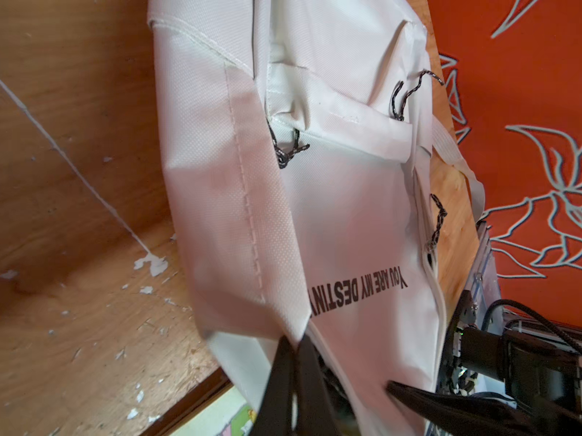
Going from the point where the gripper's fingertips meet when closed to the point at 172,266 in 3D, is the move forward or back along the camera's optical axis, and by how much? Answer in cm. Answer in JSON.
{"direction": "forward", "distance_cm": 5.7}

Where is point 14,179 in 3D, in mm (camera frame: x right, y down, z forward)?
(-125, -16, 111)

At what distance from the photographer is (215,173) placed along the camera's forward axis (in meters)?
0.103

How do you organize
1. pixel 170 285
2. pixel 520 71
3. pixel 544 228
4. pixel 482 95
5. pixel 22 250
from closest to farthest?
pixel 22 250 < pixel 170 285 < pixel 520 71 < pixel 482 95 < pixel 544 228

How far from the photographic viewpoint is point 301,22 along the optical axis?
0.181 meters

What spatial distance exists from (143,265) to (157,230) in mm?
20

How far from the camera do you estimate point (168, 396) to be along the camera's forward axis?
150 millimetres

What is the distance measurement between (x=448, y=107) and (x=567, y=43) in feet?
0.594

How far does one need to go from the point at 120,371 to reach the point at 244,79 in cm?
15.9

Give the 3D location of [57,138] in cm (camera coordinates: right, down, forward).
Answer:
(-11.5, -3.7, 12.0)

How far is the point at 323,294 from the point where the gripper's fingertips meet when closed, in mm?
97

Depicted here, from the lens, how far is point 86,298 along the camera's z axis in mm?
127

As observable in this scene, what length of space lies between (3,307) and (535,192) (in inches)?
29.76

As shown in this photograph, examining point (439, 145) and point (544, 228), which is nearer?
point (439, 145)

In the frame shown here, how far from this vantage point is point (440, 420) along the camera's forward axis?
153 mm

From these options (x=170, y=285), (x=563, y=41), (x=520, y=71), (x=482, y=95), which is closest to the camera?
(x=170, y=285)

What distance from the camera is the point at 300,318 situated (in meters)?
0.089

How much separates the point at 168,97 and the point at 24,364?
0.425 feet

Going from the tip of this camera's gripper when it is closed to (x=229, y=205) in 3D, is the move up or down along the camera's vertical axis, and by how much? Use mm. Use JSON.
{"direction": "up", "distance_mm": 52}

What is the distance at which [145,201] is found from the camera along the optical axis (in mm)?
143

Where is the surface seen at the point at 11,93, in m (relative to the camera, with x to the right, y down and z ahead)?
(-0.127, -0.053, 0.111)

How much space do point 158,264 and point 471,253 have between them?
0.581 m

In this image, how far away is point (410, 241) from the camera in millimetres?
300

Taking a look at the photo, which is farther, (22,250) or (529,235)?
(529,235)

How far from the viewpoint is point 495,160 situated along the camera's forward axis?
1.724ft

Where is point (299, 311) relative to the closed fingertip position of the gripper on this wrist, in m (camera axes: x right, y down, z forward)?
(0.003, -0.016, -0.006)

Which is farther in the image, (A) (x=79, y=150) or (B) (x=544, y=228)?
(B) (x=544, y=228)
